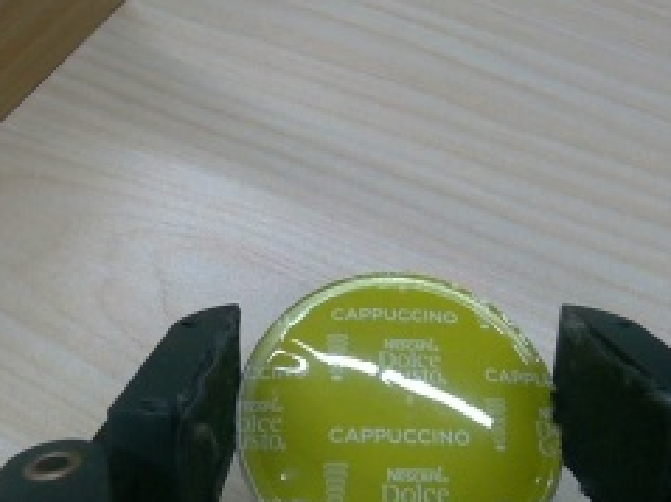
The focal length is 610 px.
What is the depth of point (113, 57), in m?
0.18
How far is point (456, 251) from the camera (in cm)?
15.7
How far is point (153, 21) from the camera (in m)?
0.19
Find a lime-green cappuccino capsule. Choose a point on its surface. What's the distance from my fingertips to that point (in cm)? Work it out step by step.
Where the fingertips would meet: pixel (392, 343), depth ≈ 11.2 cm
Lime-green cappuccino capsule: pixel (400, 438), depth ≈ 8.2 cm
Forward = object depth - fingertip depth = 8.2 - 11.2 = -3.0 cm
Right of the fingertips ≈ -0.1 cm
Down from the fingertips ≈ 1.1 cm
Straight-line distance = sqrt(forward^2 + right^2 + down^2) = sqrt((-3.0)^2 + (-0.1)^2 + 1.1^2) = 3.2 cm
